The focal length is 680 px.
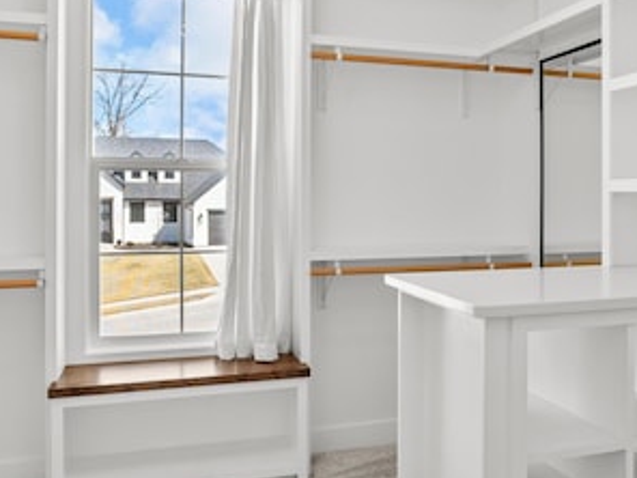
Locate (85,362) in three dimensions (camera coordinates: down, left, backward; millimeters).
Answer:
(544, 1024, -3193)

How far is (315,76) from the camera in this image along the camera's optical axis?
322cm

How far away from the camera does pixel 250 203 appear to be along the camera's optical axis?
3058 mm

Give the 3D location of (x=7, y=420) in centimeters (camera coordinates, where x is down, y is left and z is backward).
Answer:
(77, 131, -310)

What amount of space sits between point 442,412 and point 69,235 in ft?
6.32

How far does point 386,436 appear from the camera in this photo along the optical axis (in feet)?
11.4

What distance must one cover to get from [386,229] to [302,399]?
3.03 feet

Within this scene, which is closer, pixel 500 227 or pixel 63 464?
pixel 63 464

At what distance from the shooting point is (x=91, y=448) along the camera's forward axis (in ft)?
10.3

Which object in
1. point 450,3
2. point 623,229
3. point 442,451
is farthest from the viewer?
point 450,3

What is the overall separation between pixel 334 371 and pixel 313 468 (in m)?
0.46

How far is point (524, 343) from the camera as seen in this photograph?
165 centimetres

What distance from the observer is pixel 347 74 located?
3.28 m

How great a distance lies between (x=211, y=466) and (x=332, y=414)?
66 cm

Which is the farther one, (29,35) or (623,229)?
(29,35)

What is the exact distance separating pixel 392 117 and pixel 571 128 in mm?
874

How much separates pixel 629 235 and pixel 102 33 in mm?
2425

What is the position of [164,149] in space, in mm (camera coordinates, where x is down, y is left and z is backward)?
(-425, 707, -3265)

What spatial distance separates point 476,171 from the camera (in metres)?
3.45

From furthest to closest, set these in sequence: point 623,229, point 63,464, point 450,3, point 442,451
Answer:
point 450,3 > point 63,464 > point 623,229 > point 442,451

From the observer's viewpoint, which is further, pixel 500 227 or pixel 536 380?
pixel 500 227

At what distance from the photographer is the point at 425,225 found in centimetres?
341

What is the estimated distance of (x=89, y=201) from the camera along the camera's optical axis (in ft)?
10.5
